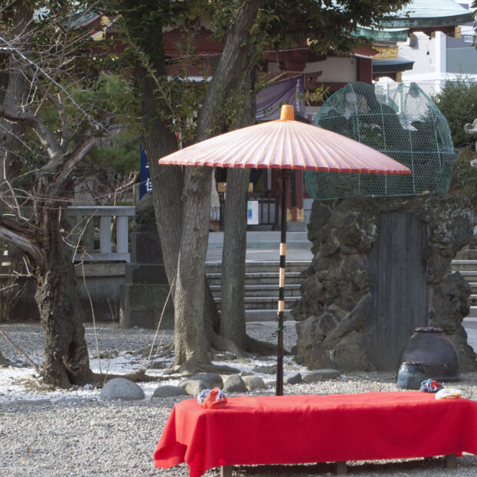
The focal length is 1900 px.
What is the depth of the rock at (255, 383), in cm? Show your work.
Endpoints: (244, 383), (265, 383)
Real size ≈ 19.4 cm
Apparent size = 265 − 244 = 21 px
Distance = focal length × real size ÷ apparent size = 1900 × 19.4 ÷ 21 = 1755.2 cm
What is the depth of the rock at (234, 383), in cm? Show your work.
Endpoints: (222, 389), (246, 389)
Real size ≈ 21.1 cm
Apparent size = 246 − 222 = 24 px
Distance = focal length × real size ÷ apparent size = 1900 × 21.1 ÷ 24 = 1670.4 cm
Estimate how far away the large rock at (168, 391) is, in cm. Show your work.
Endpoints: (152, 394), (184, 391)
Real size ≈ 27.5 cm
Apparent size = √((184 − 152)² + (394 − 391)²) = 32 px
Distance = focal length × real size ÷ apparent size = 1900 × 27.5 ÷ 32 = 1632.8 cm
